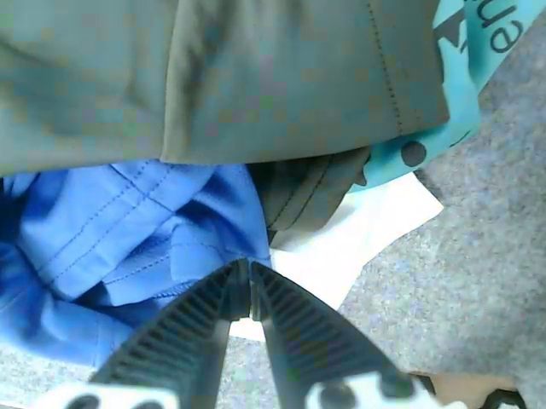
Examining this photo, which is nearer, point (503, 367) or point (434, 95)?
point (434, 95)

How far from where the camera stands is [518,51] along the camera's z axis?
17.7 cm

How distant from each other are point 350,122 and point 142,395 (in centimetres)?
10.5

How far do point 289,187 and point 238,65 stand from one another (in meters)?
0.047

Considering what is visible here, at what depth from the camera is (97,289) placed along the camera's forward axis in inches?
6.01

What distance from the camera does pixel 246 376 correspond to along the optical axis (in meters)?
0.240

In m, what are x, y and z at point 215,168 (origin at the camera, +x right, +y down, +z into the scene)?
(-0.018, -0.012, 0.126)

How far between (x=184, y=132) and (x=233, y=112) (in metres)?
0.019

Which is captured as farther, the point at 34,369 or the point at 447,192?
the point at 34,369

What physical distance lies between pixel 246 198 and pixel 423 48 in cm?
8.0

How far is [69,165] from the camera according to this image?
10.8 centimetres

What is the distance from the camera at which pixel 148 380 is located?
3.16 inches

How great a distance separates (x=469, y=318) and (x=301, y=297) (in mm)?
155

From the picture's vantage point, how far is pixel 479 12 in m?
0.161

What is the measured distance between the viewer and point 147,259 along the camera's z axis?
0.474 feet

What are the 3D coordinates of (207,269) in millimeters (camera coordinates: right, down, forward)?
(-20, 20, 121)

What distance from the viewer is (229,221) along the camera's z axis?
0.137 metres

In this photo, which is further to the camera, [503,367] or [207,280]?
[503,367]

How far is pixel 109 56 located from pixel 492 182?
18.2 cm

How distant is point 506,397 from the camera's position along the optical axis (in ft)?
0.757

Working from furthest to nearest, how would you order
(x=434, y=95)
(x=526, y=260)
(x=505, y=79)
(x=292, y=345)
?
(x=526, y=260), (x=505, y=79), (x=434, y=95), (x=292, y=345)

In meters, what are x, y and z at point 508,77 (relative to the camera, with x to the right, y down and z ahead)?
(0.111, -0.060, 0.180)

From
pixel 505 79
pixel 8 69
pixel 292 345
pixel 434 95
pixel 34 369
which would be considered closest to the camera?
pixel 292 345
